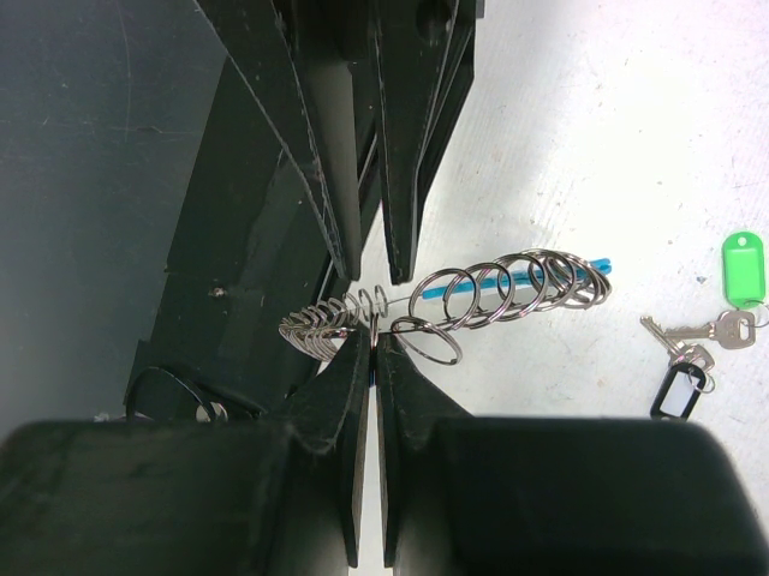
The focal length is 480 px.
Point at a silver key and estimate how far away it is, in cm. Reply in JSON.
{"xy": [725, 330], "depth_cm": 30.4}
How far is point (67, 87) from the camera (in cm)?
41.0
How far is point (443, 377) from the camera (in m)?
0.352
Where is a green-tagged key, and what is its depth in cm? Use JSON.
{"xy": [743, 246], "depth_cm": 29.7}
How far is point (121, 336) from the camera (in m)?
0.418
